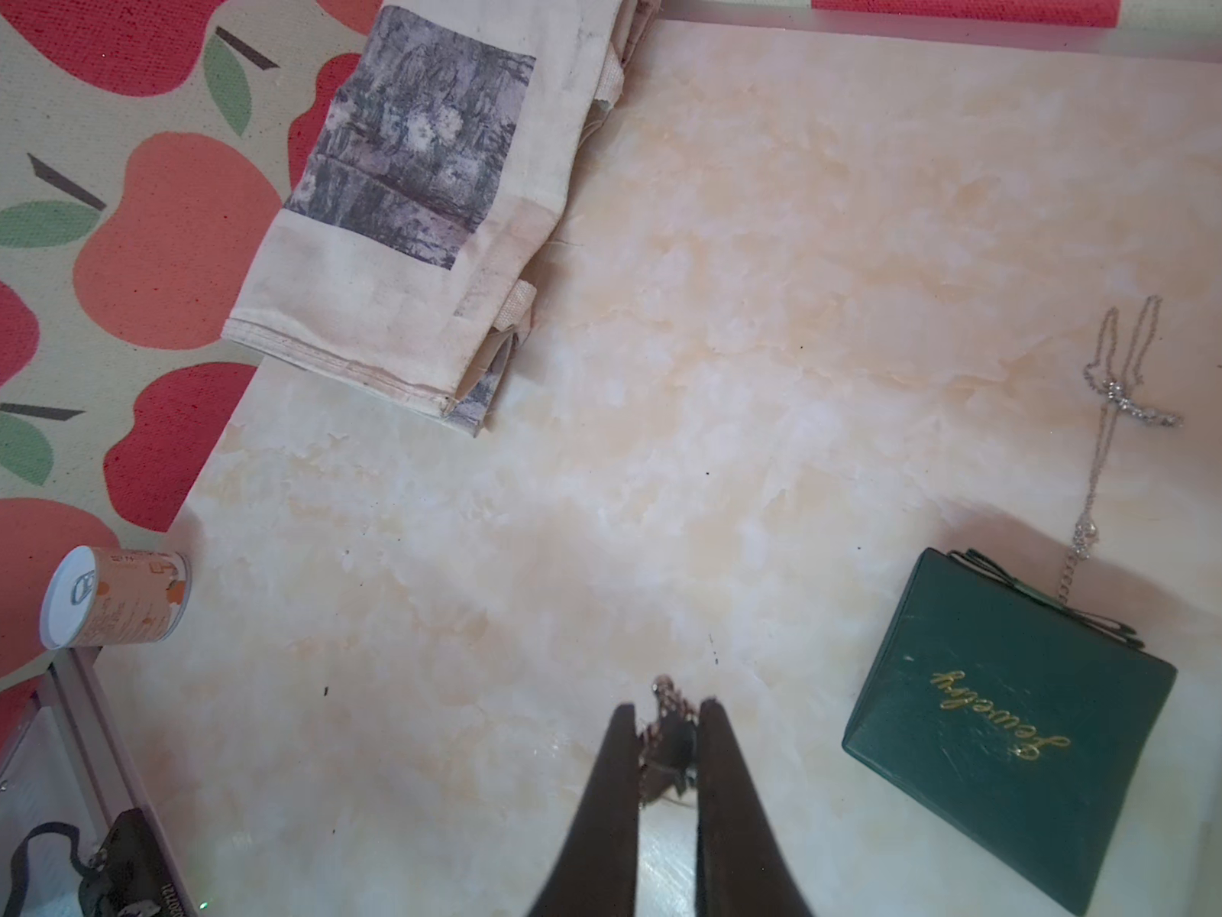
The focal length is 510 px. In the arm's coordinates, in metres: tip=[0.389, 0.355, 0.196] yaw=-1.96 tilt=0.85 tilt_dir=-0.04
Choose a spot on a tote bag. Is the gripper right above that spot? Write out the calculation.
Tote bag: pixel (435, 200)
Where the gripper would land: (798, 670)
Gap right in the image ≈ -0.228 m
Gap up in the image ≈ 0.291 m
Image right, in the arm's axes = (cos(yaw), sin(yaw)) = (cos(-1.96), sin(-1.96)) = (-0.379, -0.925)
Image up, in the arm's axes = (-sin(yaw), cos(yaw)) = (0.925, -0.379)
Move = gap right × image right + gap up × image up = -0.228 × (-0.379, -0.925) + 0.291 × (0.925, -0.379) = (0.356, 0.101) m
Target = tip + move = (0.389, 0.355) + (0.356, 0.101) = (0.745, 0.456) m
Distance to move = √(0.356² + 0.101²) = 0.370 m
Lined up (within 0.02 m)? 0.370 ≥ 0.02, so no
